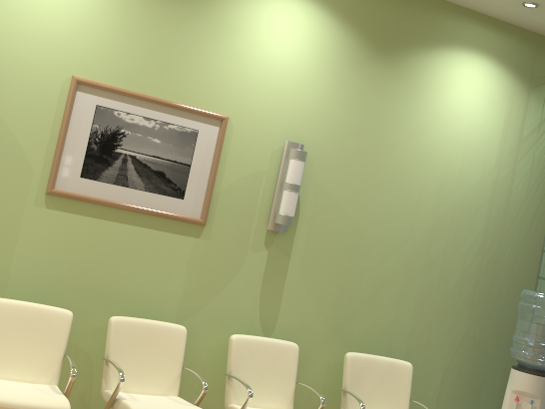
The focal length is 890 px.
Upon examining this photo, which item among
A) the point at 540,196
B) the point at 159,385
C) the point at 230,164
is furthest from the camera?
the point at 540,196

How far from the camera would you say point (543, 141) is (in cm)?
656

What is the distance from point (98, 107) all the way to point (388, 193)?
2070 mm

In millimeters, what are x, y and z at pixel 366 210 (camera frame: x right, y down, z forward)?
(632, 42, 5958)

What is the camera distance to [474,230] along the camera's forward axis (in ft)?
20.8

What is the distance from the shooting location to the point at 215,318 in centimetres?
555

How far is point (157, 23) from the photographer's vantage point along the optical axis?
5254 mm

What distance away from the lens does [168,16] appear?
528 centimetres

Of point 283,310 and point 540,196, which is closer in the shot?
point 283,310

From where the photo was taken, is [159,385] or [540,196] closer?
[159,385]

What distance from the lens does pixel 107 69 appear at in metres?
5.15

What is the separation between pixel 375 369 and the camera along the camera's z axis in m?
5.81

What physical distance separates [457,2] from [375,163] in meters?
1.28

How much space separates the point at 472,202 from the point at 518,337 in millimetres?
1141

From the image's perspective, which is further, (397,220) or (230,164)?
(397,220)

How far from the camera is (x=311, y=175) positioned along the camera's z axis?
5.76 metres

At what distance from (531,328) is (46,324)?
9.50 feet

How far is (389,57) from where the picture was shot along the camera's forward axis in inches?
234

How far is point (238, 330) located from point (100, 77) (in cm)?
179

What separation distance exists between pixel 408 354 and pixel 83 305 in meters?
2.31

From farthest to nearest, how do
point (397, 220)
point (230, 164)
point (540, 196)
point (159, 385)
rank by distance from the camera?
point (540, 196), point (397, 220), point (230, 164), point (159, 385)

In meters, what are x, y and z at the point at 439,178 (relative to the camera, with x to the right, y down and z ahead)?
(1.16, -0.19, 6.19)

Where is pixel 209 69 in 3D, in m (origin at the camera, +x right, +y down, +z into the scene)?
(-0.39, -0.83, 5.41)
